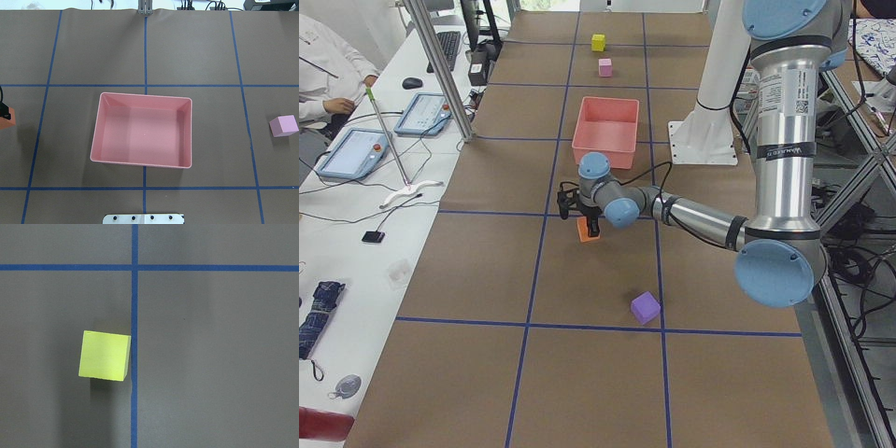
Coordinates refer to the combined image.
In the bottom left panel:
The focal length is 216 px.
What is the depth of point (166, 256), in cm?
35.1
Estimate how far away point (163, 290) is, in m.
0.351
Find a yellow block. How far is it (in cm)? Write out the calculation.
Position in the image: (103, 355)
Edges: (102, 378), (107, 333)
Span in pixels = √((107 − 102)² + (378 − 333)²) = 45 px
Actual span ≈ 6.1 cm
Depth = focal length × actual span ÷ span in pixels = 216 × 6.1 ÷ 45 = 29.3 cm
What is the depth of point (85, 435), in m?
0.349
